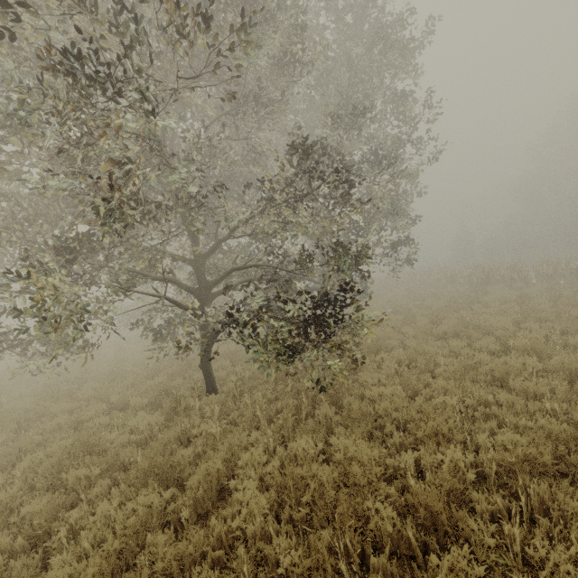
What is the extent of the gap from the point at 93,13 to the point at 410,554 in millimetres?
7636

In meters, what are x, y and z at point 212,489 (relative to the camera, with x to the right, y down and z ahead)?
(-1.22, 3.21, 4.64)

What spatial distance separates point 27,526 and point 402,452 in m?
5.78

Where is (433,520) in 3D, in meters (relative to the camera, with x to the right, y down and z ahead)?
(1.63, 2.61, 3.25)

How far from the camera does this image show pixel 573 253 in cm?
3028

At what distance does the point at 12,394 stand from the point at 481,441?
16.4m

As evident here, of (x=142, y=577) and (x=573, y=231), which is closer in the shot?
(x=142, y=577)

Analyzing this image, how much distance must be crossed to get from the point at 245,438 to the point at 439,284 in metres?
24.4

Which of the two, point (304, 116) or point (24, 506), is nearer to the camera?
point (24, 506)

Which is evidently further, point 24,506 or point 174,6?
point 24,506

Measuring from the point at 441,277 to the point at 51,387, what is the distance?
2975 cm

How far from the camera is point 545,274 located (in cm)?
1930

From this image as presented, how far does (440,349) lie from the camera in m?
8.86

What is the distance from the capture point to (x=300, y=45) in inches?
280

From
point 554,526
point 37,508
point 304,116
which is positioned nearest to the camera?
point 554,526

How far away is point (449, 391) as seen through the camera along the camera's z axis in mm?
5656

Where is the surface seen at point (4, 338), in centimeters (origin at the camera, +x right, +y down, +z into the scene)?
(-910, 158, 926)

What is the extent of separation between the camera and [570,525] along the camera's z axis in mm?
2967

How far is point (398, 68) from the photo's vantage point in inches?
424

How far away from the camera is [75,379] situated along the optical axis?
469 inches

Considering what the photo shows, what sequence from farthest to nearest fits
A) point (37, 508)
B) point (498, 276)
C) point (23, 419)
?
point (498, 276)
point (23, 419)
point (37, 508)
